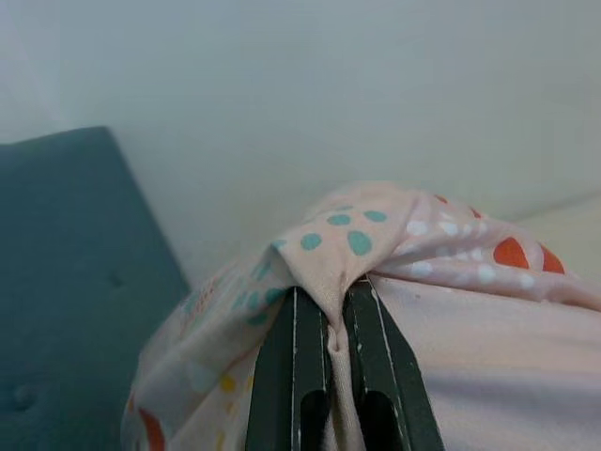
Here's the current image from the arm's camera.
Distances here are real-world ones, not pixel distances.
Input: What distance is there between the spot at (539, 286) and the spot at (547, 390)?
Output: 5.5 centimetres.
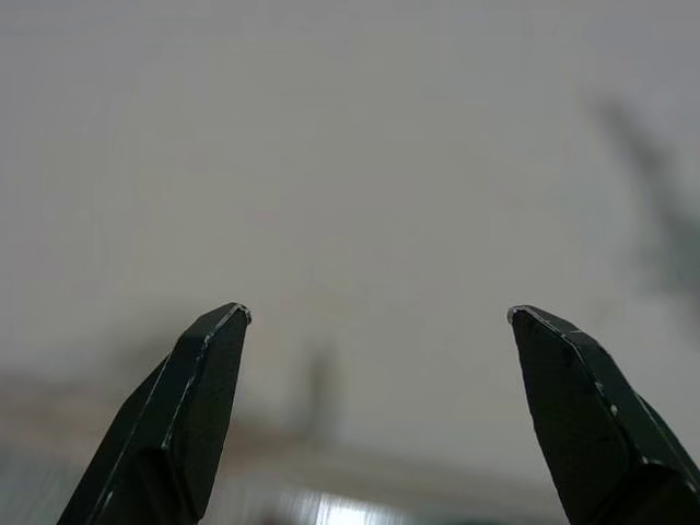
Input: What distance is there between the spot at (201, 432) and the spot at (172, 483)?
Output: 1.0 centimetres.
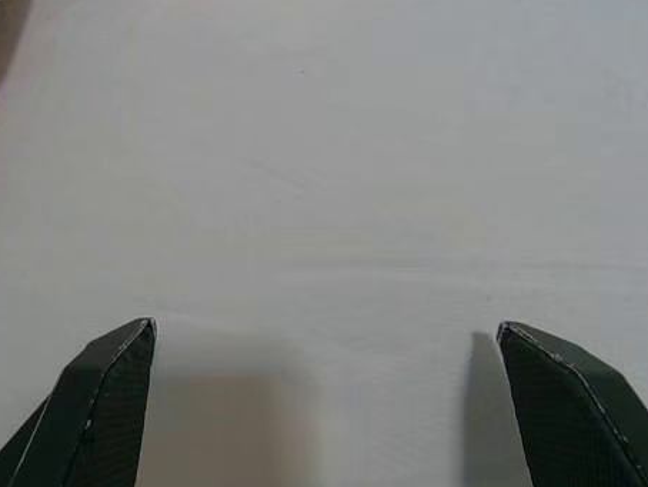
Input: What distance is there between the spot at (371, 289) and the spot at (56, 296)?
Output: 8.0 centimetres.
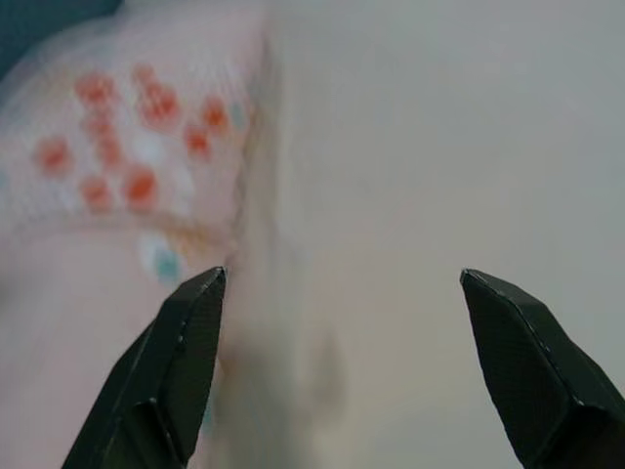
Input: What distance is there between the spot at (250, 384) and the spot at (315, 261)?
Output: 13.4 centimetres.
